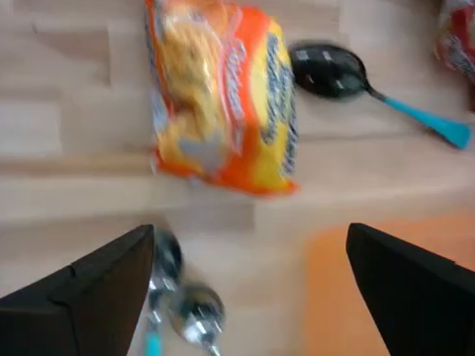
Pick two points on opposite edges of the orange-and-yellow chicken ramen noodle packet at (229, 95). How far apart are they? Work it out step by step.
Physical size ≈ 8.7 cm
Edges: (153, 100), (292, 92)
Size in the image = √((292 - 153)² + (100 - 92)²) = 139 px
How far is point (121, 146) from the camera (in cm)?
23.0
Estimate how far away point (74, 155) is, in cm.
22.3
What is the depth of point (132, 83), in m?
0.228
